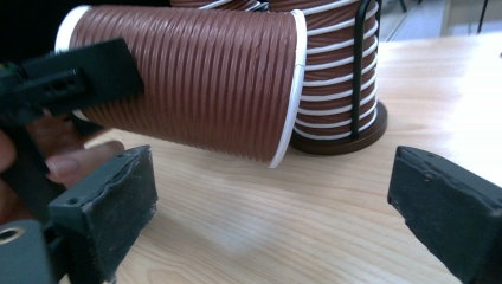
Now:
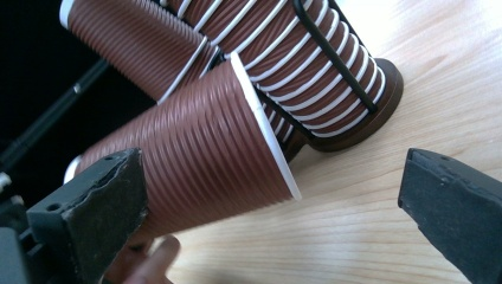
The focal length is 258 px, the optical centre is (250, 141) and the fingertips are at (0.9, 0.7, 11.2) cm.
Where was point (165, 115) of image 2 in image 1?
[209, 23]
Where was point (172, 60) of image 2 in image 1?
out of view
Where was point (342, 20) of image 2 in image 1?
[376, 51]
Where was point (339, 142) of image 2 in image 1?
[312, 146]
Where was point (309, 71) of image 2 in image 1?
[331, 72]
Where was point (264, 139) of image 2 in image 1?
[289, 95]
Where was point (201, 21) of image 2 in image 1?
out of view
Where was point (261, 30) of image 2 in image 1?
[319, 10]
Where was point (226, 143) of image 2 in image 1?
[255, 78]
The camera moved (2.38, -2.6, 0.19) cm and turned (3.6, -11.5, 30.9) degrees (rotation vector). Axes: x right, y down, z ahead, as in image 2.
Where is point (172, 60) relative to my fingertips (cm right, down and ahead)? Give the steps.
In image 1: out of view, so can't triangulate
Estimated depth ~ 23.5 cm
Right of the camera = (x - centre x) * depth / focal length = (172 - 250) * 23.5 / 258 = -7.1 cm
Down from the camera = (y - centre y) * depth / focal length = (60 - 141) * 23.5 / 258 = -7.4 cm
From the fingertips = (right, down, depth) - fingertips = (-7.1, -7.4, 23.5) - (0.9, 0.7, 11.2) = (-8.0, -8.1, 12.3) cm
Is that point where the fingertips would close? no
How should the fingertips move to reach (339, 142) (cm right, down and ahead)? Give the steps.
In image 1: (312, 146)
Lens distortion: small
With the camera's turn undone = (312, 146) rotated by (-3.6, 11.5, -30.9) degrees = (365, 113)
Shift in y = 113 - 142 = -29 px
Pixels from centre = 113 - 141 = -28 px
Depth = (focal length * move down - pixels from centre * move ahead) / shift = (258 * (-2.6) - (-28) * 0.19) / (-29) = (-670.8 - (-5.32)) / (-29) = -665.48 / (-29) = 22.9 cm
Right of the camera = (x - centre x) * depth / focal length = (339 - 250) * 22.9 / 258 = 7.9 cm
Down from the camera = (y - centre y) * depth / focal length = (142 - 141) * 22.9 / 258 = 0.1 cm
From the fingertips = (right, down, depth) - fingertips = (7.9, 0.1, 22.9) - (0.9, 0.7, 11.2) = (7.0, -0.6, 11.7) cm
Is that point where the fingertips would close? no
